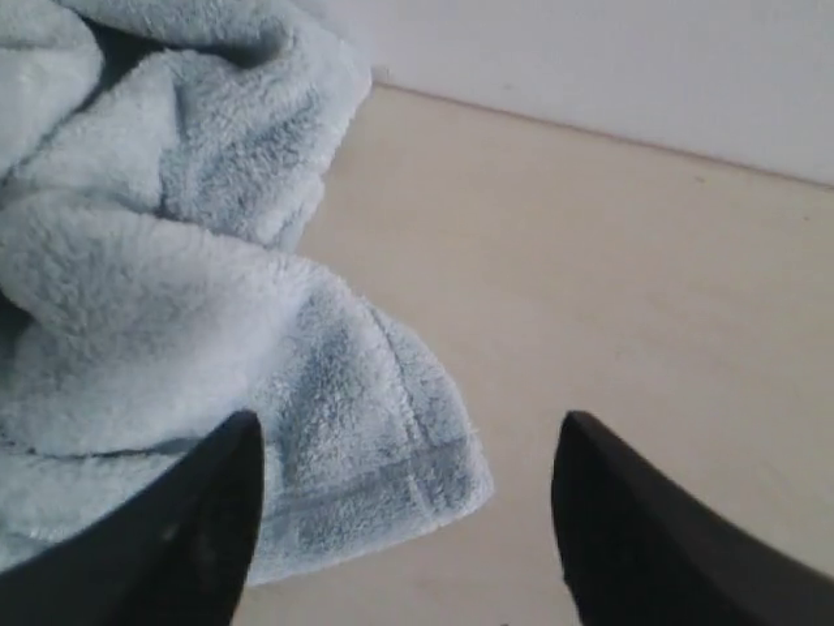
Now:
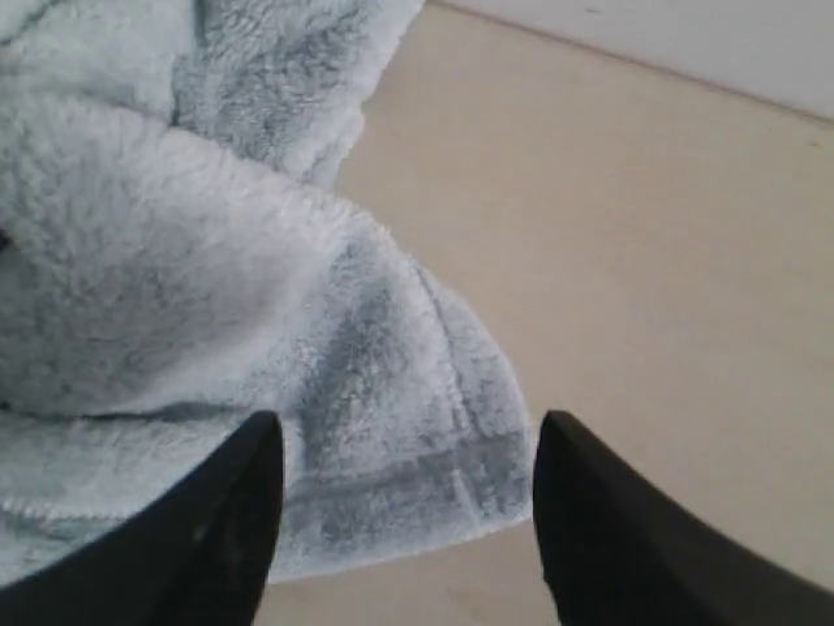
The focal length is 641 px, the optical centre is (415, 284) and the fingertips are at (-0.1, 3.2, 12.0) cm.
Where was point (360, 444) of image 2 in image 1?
[329, 461]
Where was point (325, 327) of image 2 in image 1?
[295, 365]
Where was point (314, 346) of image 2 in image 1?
[287, 381]
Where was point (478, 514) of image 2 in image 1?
[430, 511]
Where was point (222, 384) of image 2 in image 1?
[209, 419]
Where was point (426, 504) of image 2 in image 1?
[386, 506]
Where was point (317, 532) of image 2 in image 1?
[295, 538]
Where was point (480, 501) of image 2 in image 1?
[431, 499]
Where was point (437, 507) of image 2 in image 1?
[395, 508]
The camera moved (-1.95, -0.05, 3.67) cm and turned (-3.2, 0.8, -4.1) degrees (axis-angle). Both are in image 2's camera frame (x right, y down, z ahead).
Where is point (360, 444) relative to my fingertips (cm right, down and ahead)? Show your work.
Same point in image 1: (329, 461)
Lens distortion: small
Without the rotation = (329, 461) rotated by (3.2, -0.8, 4.1) degrees = (310, 417)
Disparity in x = 310 - 360 = -50 px
Pixels from centre = 310 - 415 = -105 px
Depth = (focal length * move right - pixels from centre * move ahead) / disparity = (641 * (-1.95) - (-105) * 3.67) / (-50) = (-1249.95 - (-385.35)) / (-50) = -864.6 / (-50) = 17.3 cm
Right of the camera = (x - centre x) * depth / focal length = (360 - 415) * 17.3 / 641 = -1.5 cm
Down from the camera = (y - centre y) * depth / focal length = (444 - 284) * 17.3 / 641 = 4.3 cm
Offset = (right, down, depth) - fingertips = (-1.5, 4.3, 17.3) - (-0.1, 3.2, 12.0) = (-1.4, 1.1, 5.3) cm
If I closed now, would that point be between the fingertips? no
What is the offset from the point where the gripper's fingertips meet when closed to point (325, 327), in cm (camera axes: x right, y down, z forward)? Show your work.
Same point in image 1: (295, 365)
Lens distortion: small
Without the rotation = (295, 365) rotated by (3.2, -0.8, 4.1) degrees = (282, 320)
Disparity in x = 282 - 325 = -43 px
Pixels from centre = 282 - 415 = -133 px
Depth = (focal length * move right - pixels from centre * move ahead) / disparity = (641 * (-1.95) - (-133) * 3.67) / (-43) = (-1249.95 - (-488.11)) / (-43) = -761.84 / (-43) = 17.7 cm
Right of the camera = (x - centre x) * depth / focal length = (325 - 415) * 17.7 / 641 = -2.5 cm
Down from the camera = (y - centre y) * depth / focal length = (327 - 284) * 17.7 / 641 = 1.2 cm
Offset = (right, down, depth) - fingertips = (-2.5, 1.2, 17.7) - (-0.1, 3.2, 12.0) = (-2.4, -2.0, 5.7) cm
If I closed now, would that point be between the fingertips? no
